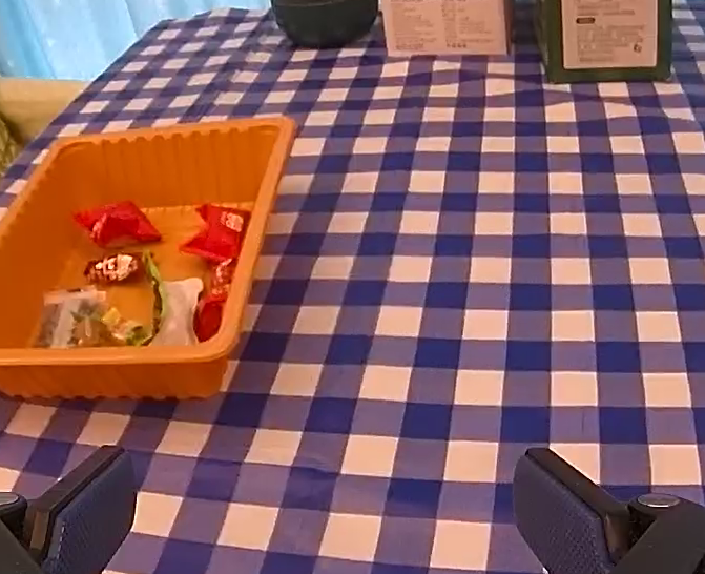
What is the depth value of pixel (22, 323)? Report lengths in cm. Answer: 53.9 cm.
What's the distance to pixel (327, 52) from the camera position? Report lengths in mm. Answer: It's 873 mm away.
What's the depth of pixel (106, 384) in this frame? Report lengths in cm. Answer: 47.0 cm, roughly.
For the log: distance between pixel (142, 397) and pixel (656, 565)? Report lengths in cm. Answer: approx 44.5 cm
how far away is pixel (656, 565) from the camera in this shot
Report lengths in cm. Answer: 7.6 cm.
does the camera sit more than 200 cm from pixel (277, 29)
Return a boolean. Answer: False
